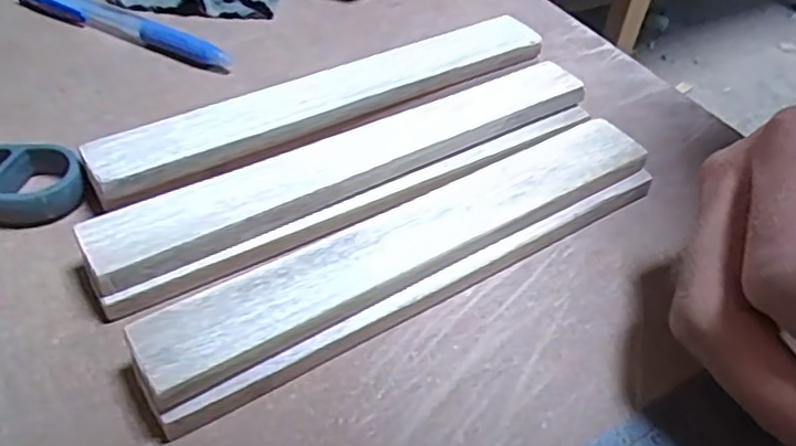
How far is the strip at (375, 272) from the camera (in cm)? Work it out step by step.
Opposite edges: (141, 376), (628, 136)
Actual size ≈ 18.6 cm
Size in pixels = √((628 − 141)² + (376 − 136)²) = 543 px
Focal length ≈ 690 px
Depth = focal length × actual size / size in pixels = 690 × 18.6 / 543 = 23.6 cm
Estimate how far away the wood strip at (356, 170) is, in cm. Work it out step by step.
Opposite edges: (87, 263), (580, 83)
Actual size ≈ 20.2 cm
Size in pixels = √((580 − 87)² + (263 − 83)²) = 525 px
Depth = focal length × actual size / size in pixels = 690 × 20.2 / 525 = 26.5 cm
